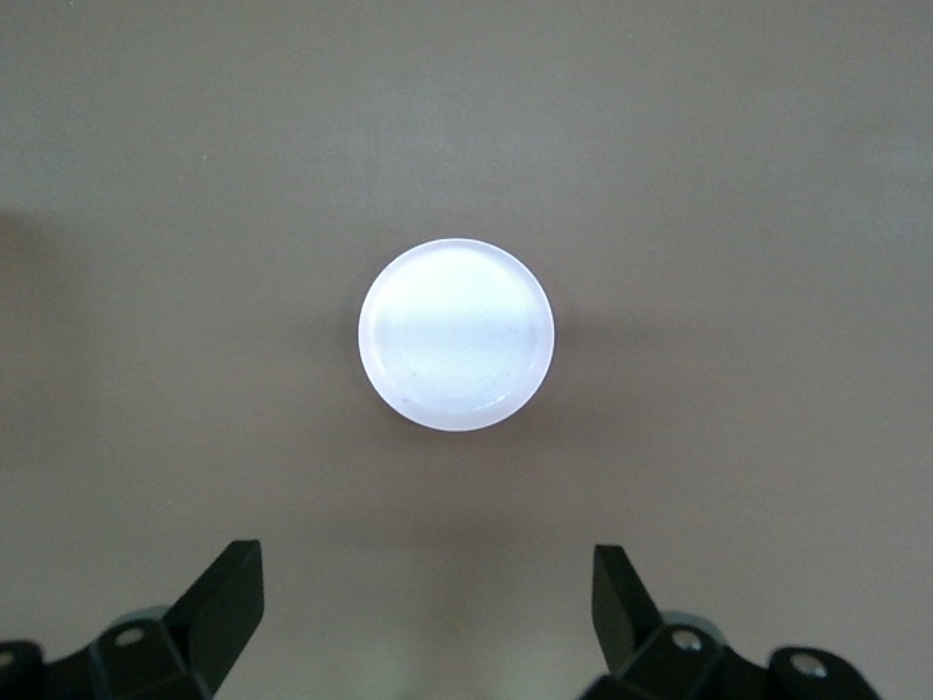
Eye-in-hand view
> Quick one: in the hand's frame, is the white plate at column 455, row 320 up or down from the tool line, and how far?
up by 47 mm
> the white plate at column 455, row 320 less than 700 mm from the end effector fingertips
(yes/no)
yes
